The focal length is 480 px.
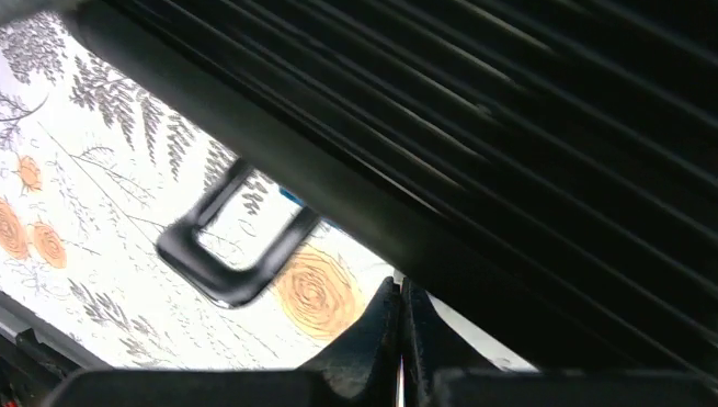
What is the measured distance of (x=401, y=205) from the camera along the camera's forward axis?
0.220 feet

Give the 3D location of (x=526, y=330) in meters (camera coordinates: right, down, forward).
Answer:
(0.024, 0.018, 0.064)

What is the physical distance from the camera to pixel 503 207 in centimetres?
6.0

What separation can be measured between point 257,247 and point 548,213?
0.461 feet

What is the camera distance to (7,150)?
0.849 ft

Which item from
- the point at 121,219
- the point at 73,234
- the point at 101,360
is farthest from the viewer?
the point at 101,360

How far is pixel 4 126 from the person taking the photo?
0.253 metres

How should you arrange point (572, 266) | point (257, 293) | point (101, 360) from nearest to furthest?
1. point (572, 266)
2. point (257, 293)
3. point (101, 360)

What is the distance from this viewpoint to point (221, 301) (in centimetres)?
9.2

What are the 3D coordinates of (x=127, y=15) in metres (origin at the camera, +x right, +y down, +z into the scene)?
(-0.038, -0.031, 0.084)

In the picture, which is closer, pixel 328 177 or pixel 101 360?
pixel 328 177

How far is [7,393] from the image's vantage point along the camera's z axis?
0.340m

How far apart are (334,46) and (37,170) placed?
241 mm

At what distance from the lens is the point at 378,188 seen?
6.8 centimetres

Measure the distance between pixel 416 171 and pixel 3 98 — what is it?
256 mm

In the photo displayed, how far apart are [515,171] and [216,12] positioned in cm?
5.0

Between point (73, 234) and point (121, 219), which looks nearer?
point (121, 219)

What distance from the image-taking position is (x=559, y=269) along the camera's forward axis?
0.059m

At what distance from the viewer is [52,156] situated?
0.781ft

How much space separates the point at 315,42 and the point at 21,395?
1.266 ft

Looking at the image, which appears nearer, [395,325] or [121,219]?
[395,325]

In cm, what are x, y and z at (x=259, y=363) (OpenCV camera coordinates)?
(-4.2, 6.9, 20.4)

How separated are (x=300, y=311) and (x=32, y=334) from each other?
23.4cm
